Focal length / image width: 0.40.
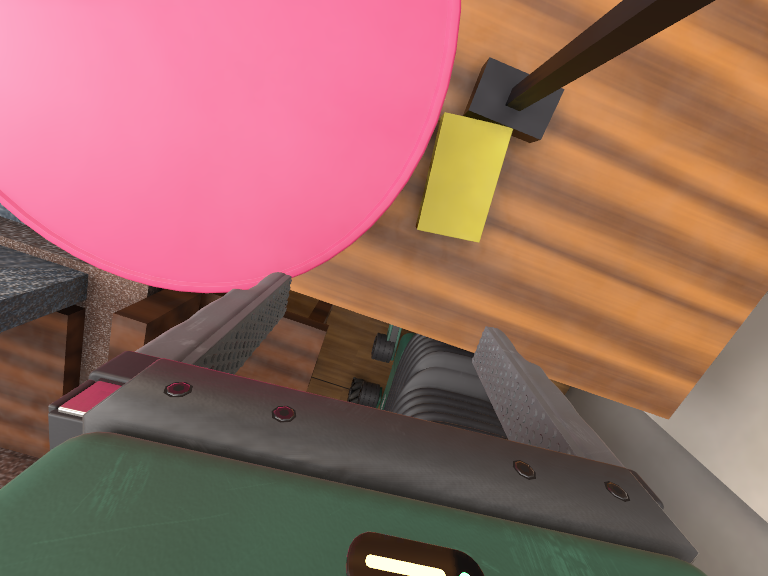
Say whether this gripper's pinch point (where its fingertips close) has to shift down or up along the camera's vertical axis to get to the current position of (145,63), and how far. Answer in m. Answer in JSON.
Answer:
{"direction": "up", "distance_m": 0.146}

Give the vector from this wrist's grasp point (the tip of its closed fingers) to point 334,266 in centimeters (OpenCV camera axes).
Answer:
(-7.7, -5.2, 32.1)

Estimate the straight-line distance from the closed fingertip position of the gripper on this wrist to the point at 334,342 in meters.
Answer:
1.198

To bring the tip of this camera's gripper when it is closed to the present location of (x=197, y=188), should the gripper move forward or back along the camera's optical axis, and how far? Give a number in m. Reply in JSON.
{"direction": "forward", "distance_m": 0.021}

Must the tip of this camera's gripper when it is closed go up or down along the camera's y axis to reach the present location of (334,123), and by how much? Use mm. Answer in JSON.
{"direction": "up", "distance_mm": 115}

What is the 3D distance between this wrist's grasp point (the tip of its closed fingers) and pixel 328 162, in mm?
102

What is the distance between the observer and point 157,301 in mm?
662

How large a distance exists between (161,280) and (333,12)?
0.644 ft

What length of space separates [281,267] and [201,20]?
0.142 meters

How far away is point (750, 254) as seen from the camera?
487 millimetres

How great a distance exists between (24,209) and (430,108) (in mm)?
267

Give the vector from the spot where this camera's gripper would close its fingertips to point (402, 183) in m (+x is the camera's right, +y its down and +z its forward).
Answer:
(0.011, -0.082, 0.015)

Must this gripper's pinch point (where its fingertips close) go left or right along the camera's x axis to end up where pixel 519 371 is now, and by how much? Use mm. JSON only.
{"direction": "right", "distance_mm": 57}

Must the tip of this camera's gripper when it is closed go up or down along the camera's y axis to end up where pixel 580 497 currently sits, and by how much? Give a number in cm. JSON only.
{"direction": "down", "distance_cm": 2.3}

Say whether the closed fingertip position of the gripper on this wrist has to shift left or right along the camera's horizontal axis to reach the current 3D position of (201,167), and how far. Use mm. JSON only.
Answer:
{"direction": "left", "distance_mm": 113}

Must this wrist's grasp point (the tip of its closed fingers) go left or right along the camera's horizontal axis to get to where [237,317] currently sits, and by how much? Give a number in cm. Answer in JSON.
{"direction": "left", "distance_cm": 5.4}

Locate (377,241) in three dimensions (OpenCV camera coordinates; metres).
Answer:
(-0.010, -0.070, 0.493)

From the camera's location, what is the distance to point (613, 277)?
1.646 feet

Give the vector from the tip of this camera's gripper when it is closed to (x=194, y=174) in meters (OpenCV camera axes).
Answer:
(-0.119, -0.089, 0.018)

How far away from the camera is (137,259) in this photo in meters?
0.220
